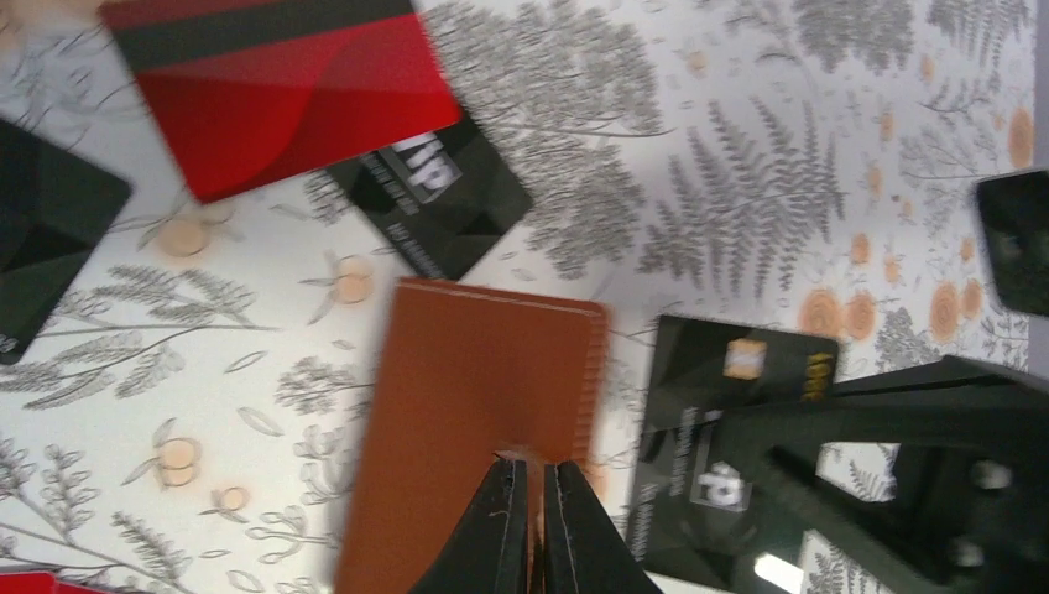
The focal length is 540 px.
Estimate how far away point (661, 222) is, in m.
0.234
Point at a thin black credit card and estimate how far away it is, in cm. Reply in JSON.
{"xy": [704, 526], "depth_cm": 16.6}
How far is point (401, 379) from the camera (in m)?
0.162
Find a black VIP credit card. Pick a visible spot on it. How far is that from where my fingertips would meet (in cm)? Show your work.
Where the fingertips would meet: at (537, 489), depth ≈ 9.5 cm
Black VIP credit card: at (434, 188), depth ≈ 18.1 cm
Forward = object depth - fingertip depth = 18.1 - 9.5 = 8.6 cm
Right of the fingertips ≈ -3.3 cm
Down from the fingertips ≈ -7.1 cm
Total distance = √(forward² + right² + down²) = √(8.6² + (-3.3)² + (-7.1)²) = 11.6 cm
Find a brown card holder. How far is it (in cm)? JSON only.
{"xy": [492, 353], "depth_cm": 14.7}
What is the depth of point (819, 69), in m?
0.285
